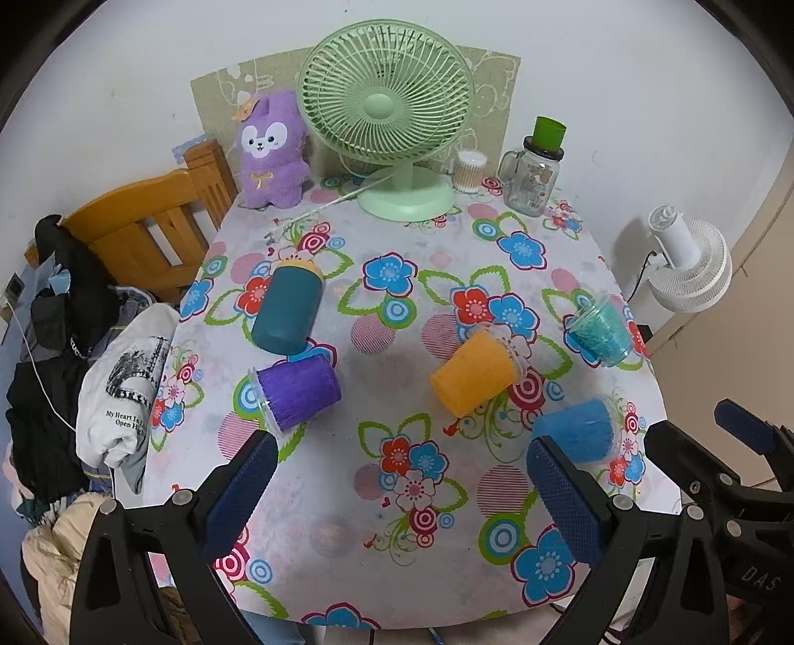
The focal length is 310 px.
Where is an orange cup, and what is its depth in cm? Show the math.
Position in the image: (474, 380)
Edge pixels: (440, 401), (506, 347)
Size in pixels = sqrt((506 - 440)^2 + (401 - 347)^2) = 85 px
Real size: about 8.2 cm
Distance from the camera = focal length * real size / size in pixels = 310 * 8.2 / 85 = 29.9 cm
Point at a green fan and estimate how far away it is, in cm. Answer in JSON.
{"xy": [387, 104], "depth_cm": 26.4}
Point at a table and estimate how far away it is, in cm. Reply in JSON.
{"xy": [397, 571], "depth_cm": 23.9}
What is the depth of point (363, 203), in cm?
49.0
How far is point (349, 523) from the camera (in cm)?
26.3
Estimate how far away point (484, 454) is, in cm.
29.9
